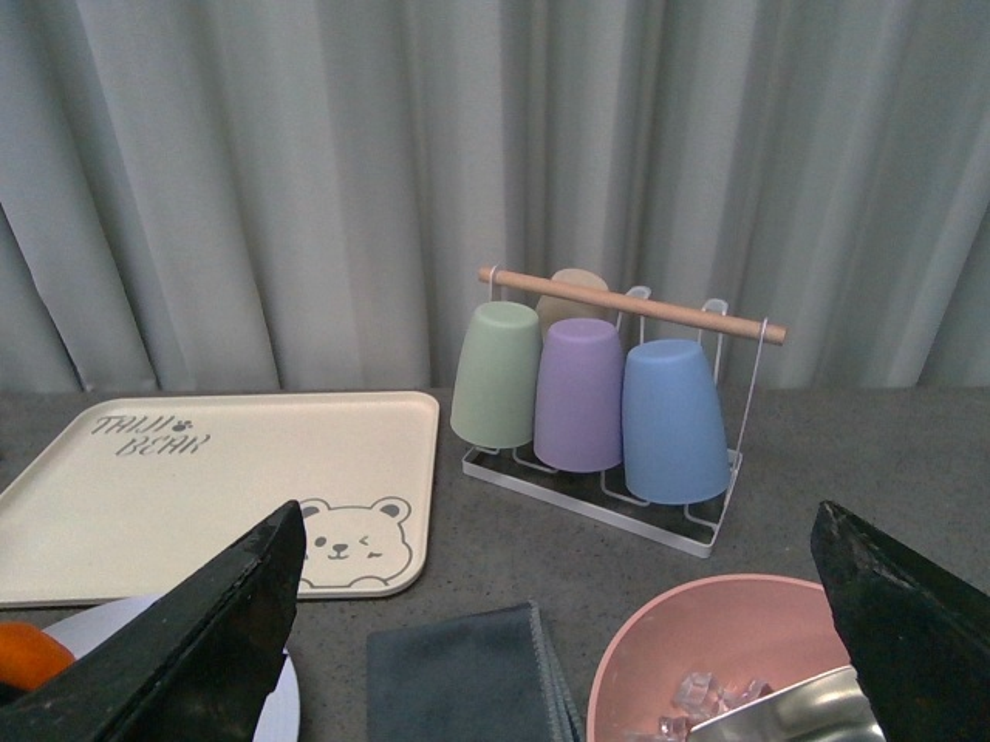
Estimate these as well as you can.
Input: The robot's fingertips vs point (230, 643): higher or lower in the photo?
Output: higher
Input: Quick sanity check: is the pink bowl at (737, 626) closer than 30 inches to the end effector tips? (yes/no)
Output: yes
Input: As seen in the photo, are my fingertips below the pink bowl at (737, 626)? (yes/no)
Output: no
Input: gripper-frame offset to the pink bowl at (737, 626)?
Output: right by 5.1 inches, down by 8.9 inches, forward by 6.1 inches
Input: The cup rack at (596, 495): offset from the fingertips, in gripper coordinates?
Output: right by 3.0 inches, down by 11.2 inches, forward by 13.2 inches
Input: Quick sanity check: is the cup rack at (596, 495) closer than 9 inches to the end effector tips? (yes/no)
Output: no
